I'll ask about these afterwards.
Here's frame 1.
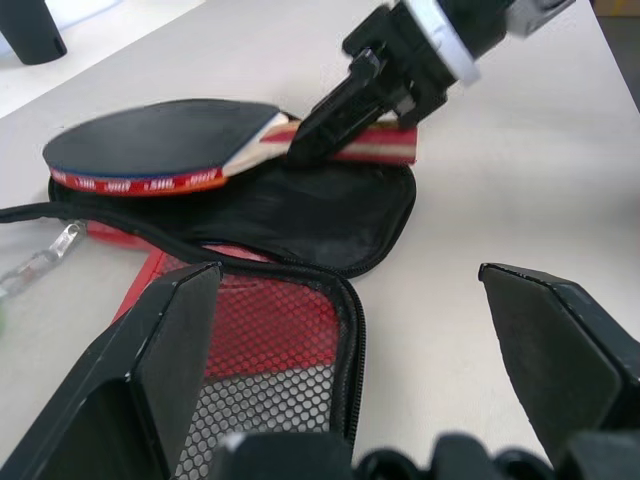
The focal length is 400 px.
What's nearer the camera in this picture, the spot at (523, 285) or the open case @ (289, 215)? The spot at (523, 285).
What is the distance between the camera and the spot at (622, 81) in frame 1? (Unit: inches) About 13.5 inches.
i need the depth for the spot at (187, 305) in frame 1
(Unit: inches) About 3.1 inches.
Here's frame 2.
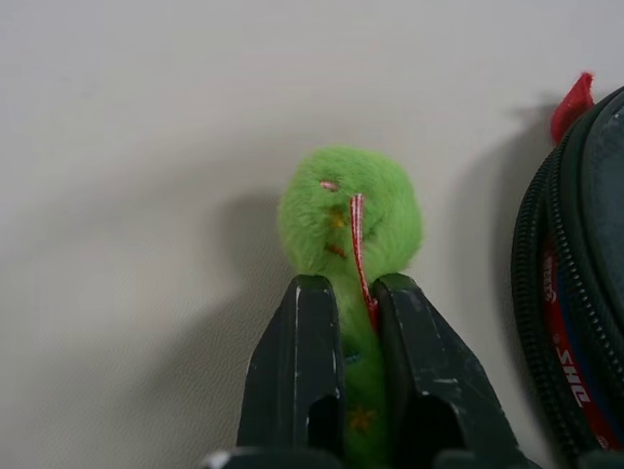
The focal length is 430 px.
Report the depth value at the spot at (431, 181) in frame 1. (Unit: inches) About 10.4 inches.
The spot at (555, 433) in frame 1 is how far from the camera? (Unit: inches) About 2.8 inches.
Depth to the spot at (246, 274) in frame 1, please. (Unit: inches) About 7.9 inches.
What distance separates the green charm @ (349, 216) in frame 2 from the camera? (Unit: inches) About 3.6 inches.
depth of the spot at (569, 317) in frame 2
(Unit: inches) About 3.7 inches.
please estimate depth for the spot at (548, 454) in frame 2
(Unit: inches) About 3.7 inches.
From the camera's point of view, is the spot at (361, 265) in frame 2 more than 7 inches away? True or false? False.
